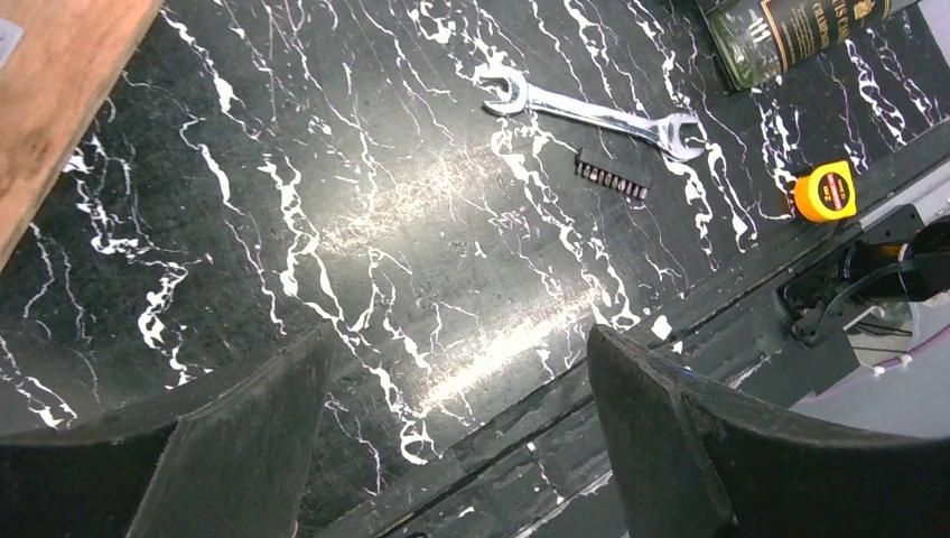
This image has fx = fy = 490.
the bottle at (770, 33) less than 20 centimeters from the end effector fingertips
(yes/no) no
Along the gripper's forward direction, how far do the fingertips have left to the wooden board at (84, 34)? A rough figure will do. 29 centimeters
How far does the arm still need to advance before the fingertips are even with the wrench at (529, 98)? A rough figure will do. 32 centimeters
